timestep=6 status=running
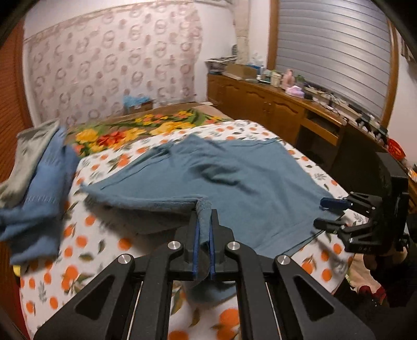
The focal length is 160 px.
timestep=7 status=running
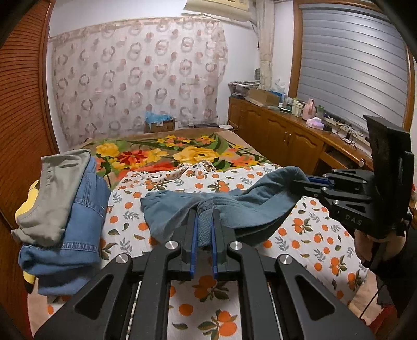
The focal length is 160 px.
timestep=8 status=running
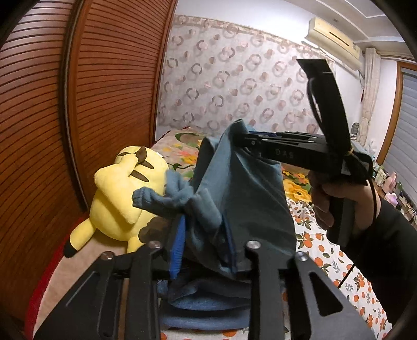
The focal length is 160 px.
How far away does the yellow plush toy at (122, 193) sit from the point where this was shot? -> approx. 0.392 m
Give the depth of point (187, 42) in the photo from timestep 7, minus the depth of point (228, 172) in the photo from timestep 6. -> 1.095 m
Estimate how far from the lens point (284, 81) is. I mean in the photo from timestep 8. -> approx. 1.420 m
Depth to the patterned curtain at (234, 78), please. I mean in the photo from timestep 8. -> approx. 1.524 m
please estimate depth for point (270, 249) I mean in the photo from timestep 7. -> approx. 0.261 m
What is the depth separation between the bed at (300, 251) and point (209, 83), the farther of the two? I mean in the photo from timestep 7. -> approx. 1.536 m
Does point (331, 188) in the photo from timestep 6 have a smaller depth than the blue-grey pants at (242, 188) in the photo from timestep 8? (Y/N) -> N
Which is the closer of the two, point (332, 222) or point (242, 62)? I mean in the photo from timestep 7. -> point (332, 222)
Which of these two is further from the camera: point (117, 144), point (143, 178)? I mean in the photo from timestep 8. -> point (117, 144)
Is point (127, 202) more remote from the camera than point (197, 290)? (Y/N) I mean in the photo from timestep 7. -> Y
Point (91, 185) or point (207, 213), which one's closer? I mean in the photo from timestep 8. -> point (207, 213)
